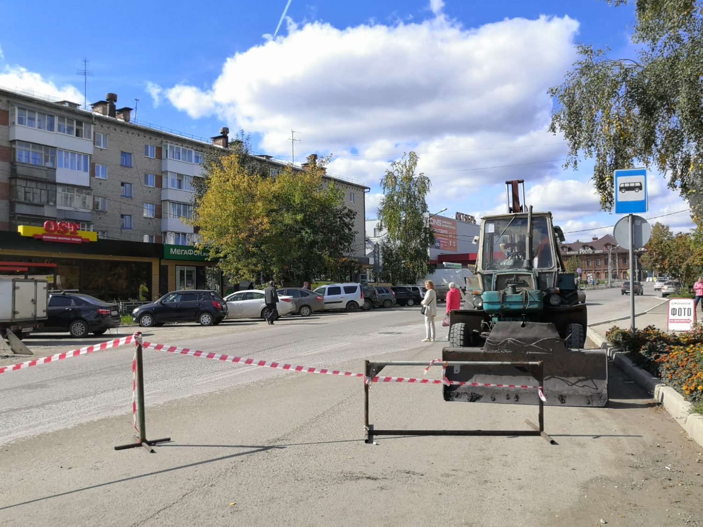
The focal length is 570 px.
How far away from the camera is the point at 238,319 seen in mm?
28172

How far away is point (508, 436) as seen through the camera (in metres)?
5.88

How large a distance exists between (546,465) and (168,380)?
21.5 ft

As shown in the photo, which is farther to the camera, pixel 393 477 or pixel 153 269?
pixel 153 269

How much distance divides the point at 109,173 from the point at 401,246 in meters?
24.4

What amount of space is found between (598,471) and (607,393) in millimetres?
2477

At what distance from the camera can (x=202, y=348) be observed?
14086mm

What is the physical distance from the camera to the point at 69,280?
34094mm

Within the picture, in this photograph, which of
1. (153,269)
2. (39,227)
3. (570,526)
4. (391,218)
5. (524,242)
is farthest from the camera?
(391,218)

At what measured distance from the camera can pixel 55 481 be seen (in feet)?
15.3

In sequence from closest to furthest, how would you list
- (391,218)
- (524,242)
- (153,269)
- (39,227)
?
(524,242)
(39,227)
(153,269)
(391,218)

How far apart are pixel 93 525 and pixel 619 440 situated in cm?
487

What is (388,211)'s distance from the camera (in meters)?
50.4

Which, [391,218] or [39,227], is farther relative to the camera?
[391,218]

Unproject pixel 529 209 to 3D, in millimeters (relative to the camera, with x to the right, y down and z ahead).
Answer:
(2973, -898, 9477)

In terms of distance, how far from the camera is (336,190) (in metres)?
40.3

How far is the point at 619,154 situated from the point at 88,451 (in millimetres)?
10509

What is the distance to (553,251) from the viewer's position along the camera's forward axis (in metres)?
9.69

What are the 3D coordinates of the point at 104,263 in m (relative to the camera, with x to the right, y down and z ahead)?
(-15.64, 0.00, 35.97)

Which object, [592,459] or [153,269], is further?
[153,269]

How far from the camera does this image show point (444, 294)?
140 feet

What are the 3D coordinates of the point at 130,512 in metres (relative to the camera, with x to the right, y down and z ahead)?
(-1.57, 1.76, 4.02)

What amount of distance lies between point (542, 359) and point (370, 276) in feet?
195
